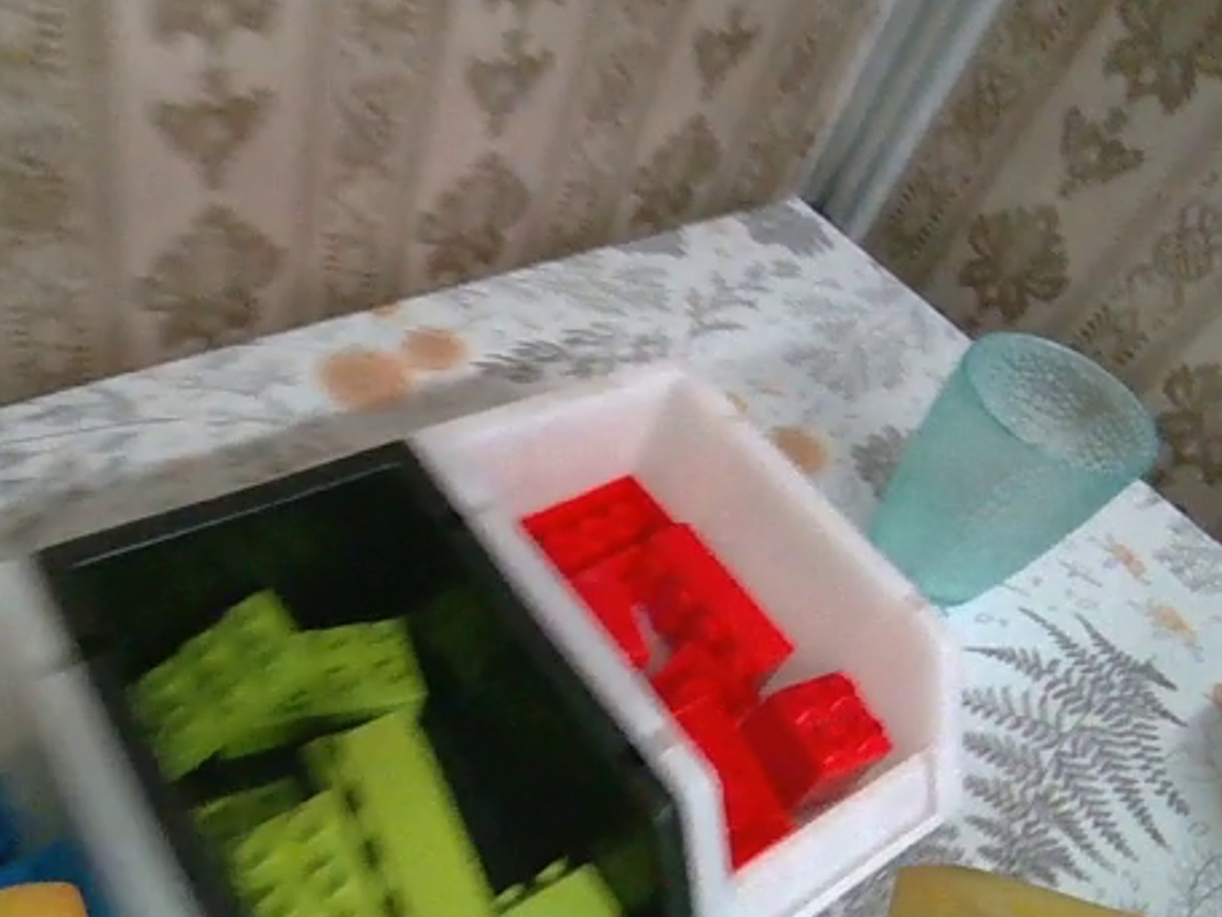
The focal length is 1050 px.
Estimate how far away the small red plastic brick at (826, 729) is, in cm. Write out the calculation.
Actual size ≈ 3.9 cm
Opposite edges: (766, 771), (864, 705)
Size in the image = √((864 − 766)² + (771 − 705)²) = 118 px
Distance from the camera = focal length × actual size ÷ size in the image = 1050 × 3.9 ÷ 118 = 34.7 cm
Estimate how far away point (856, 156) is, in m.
0.634
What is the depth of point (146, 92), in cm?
36.7
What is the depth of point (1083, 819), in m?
0.390
